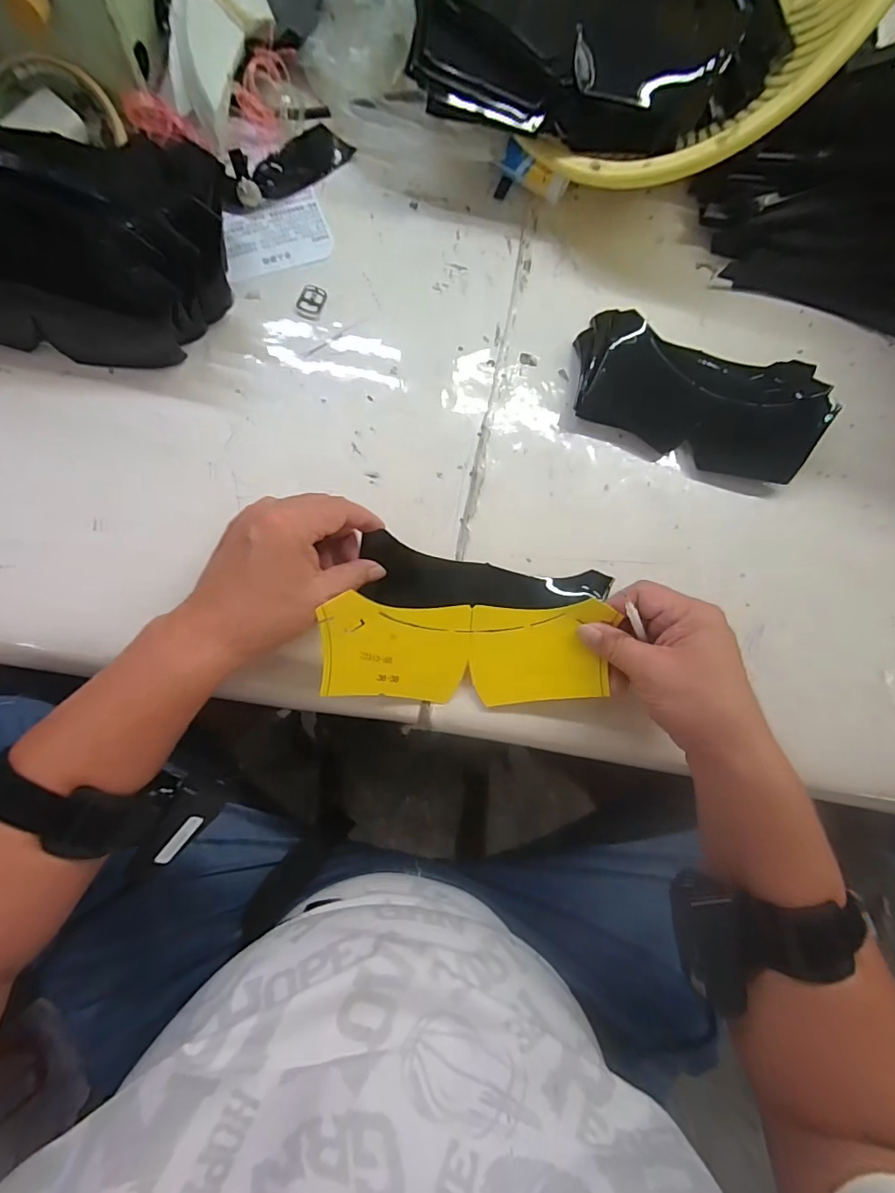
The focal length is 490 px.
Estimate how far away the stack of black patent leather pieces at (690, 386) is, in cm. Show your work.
Edge pixels: (574, 344), (832, 422)
True span: about 22.1 cm
Span in the image = sqrt((832 - 574)^2 + (422 - 344)^2) = 270 px
Depth = focal length * true span / span in the image = 490 * 22.1 / 270 = 40.1 cm
